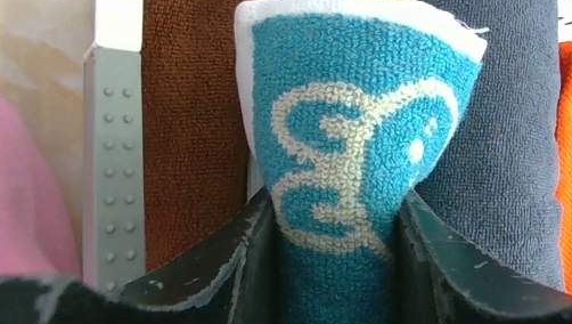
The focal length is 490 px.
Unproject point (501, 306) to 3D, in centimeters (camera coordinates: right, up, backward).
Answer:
(2.7, -1.8, -6.0)

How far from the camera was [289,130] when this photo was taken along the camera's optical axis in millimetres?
112

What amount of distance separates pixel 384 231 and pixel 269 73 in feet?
0.148

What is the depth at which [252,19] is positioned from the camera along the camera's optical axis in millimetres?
116

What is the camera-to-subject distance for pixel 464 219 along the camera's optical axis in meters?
0.144

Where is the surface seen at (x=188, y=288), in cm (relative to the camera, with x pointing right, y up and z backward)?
(-1.4, -1.8, -7.5)

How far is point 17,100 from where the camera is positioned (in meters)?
0.179

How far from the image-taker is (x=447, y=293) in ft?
0.235

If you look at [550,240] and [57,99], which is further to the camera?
[57,99]

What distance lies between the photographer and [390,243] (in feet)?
0.376

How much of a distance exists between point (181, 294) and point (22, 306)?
0.037m

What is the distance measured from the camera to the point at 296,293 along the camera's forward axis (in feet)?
0.383

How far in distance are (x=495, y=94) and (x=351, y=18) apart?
67mm

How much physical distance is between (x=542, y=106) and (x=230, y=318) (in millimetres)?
127

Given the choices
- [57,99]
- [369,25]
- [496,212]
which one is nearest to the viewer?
[369,25]

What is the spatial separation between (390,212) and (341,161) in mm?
17

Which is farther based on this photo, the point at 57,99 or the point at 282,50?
the point at 57,99

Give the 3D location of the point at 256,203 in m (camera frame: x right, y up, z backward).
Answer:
(-0.007, -0.010, -0.123)

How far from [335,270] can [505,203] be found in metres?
0.064

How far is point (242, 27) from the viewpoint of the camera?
0.392 feet

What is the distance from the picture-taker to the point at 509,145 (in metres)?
0.145

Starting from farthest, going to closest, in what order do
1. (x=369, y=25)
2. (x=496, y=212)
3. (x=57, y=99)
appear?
(x=57, y=99), (x=496, y=212), (x=369, y=25)
